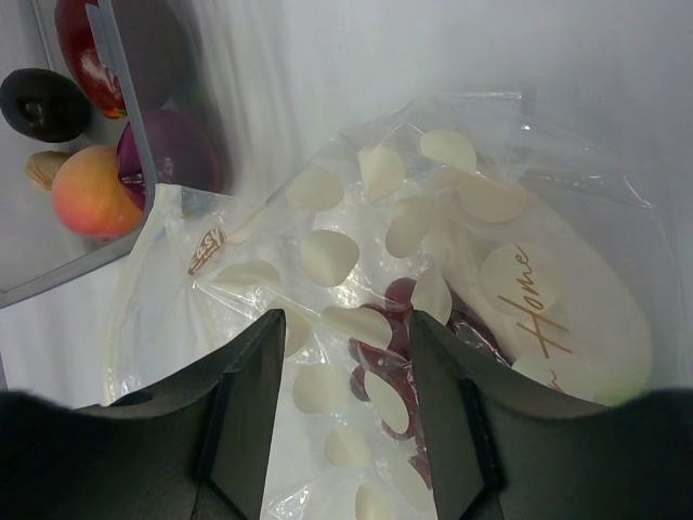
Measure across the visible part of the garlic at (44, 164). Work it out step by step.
True span ≈ 3.7 cm
Edge pixels: (33, 184), (53, 150)
Apparent span = √((53 − 33)² + (184 − 150)²) = 39 px
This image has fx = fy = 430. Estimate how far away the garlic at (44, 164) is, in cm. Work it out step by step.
Depth = focal length × true span ÷ apparent span = 430 × 3.7 ÷ 39 = 40.8 cm
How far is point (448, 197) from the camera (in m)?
0.178
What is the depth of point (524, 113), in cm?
20.5
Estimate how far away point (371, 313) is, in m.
0.175
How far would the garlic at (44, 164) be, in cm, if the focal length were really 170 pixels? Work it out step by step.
Depth = focal length × true span ÷ apparent span = 170 × 3.7 ÷ 39 = 16.1 cm
